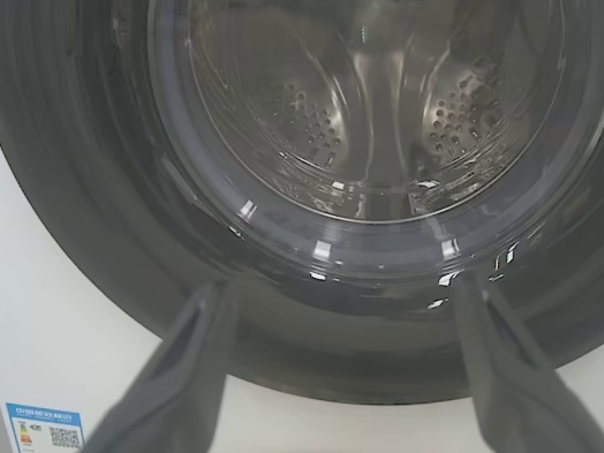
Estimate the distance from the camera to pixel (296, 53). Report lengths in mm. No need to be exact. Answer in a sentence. Measured from the camera, pixel (296, 53) is 396 millimeters away.
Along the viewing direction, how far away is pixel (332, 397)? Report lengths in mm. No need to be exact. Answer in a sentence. In camera coordinates, pixel (332, 397) has a depth of 442 millimeters.
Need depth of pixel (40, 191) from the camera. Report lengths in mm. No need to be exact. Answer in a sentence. Pixel (40, 191) sits 389 millimeters from the camera.
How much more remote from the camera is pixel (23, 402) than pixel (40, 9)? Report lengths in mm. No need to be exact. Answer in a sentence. The depth of pixel (23, 402) exceeds that of pixel (40, 9) by 190 millimeters.
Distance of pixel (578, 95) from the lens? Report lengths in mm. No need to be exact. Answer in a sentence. The range from the camera to pixel (578, 95) is 359 millimeters.
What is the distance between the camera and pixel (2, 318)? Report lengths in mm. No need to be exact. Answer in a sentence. Seen from the camera, pixel (2, 318) lies at a depth of 484 millimeters.
